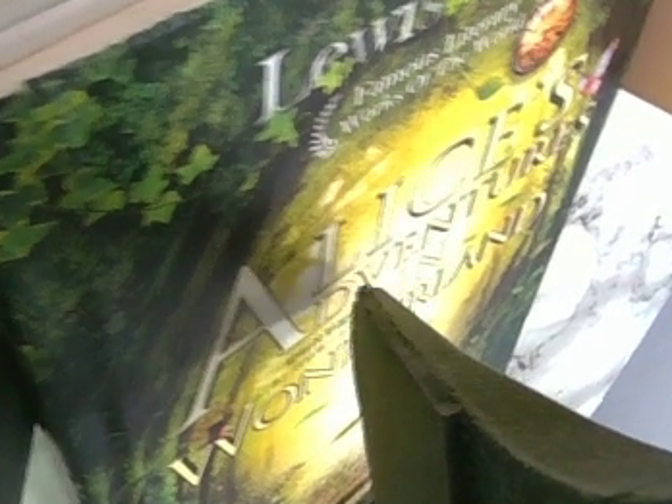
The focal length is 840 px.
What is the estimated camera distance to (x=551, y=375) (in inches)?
15.88

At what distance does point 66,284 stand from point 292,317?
56 millimetres

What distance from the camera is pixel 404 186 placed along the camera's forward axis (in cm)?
14.6

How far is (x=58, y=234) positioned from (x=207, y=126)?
0.070 ft

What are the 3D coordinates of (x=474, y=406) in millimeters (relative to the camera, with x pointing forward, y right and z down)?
(92, 14, 16)

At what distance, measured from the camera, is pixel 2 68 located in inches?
2.86

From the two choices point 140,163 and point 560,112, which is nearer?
point 140,163

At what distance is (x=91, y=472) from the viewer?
0.13 metres

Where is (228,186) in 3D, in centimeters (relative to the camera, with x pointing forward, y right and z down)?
(10.7, -1.4, -0.8)

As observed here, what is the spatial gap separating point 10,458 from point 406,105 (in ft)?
0.26

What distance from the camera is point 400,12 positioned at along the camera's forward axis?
4.38 inches

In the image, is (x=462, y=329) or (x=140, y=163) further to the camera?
(x=462, y=329)

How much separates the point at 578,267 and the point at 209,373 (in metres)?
0.24

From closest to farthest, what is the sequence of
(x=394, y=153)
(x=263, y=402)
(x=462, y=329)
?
(x=394, y=153) < (x=263, y=402) < (x=462, y=329)

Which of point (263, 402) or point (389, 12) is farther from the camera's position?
point (263, 402)

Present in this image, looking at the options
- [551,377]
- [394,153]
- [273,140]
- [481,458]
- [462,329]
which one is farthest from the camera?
[551,377]

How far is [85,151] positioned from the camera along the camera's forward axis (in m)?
0.08

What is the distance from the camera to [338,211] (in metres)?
0.13

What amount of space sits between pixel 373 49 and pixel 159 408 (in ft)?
0.21

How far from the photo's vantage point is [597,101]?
19.0 centimetres

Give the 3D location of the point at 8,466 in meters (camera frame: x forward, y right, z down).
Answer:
(0.122, -0.049, 0.032)

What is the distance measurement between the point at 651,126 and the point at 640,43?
122 mm

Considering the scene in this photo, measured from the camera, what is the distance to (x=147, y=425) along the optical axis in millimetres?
130
